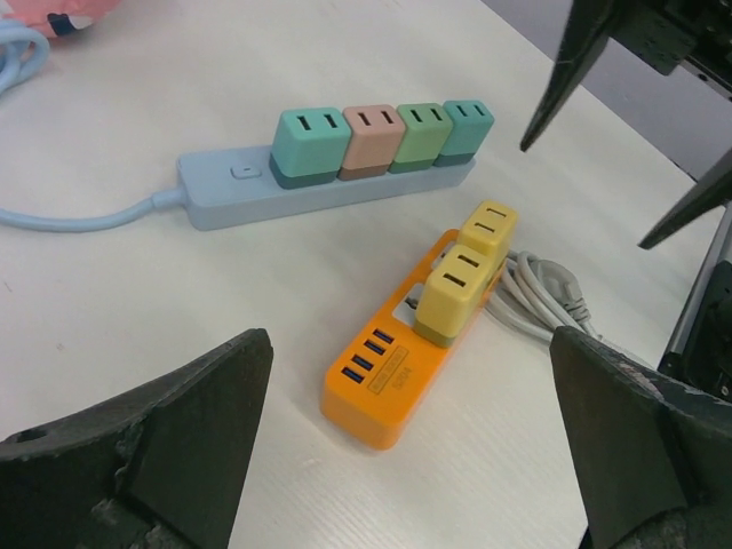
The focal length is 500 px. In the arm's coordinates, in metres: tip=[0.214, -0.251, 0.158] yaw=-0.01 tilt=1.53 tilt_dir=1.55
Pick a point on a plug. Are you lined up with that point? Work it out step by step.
Plug: pixel (313, 132)
Going straight down, the gripper lands at: (313, 469)
Offset right in the picture ≈ -0.036 m
Offset up in the picture ≈ 0.171 m
Picture right, in the arm's axes = (cos(yaw), sin(yaw)) = (cos(-0.01), sin(-0.01)) = (1.000, -0.010)
Picture up, in the arm's axes = (-sin(yaw), cos(yaw)) = (0.010, 1.000)
Move = offset right × picture right + offset up × picture up = -0.036 × (1.000, -0.010) + 0.171 × (0.010, 1.000) = (-0.034, 0.171) m
New position = tip + move = (0.214, -0.251) + (-0.034, 0.171) = (0.180, -0.080) m
Distance to move = √((-0.034)² + 0.171²) = 0.174 m
Lined up (within 0.02 m)? 0.174 ≥ 0.02, so no
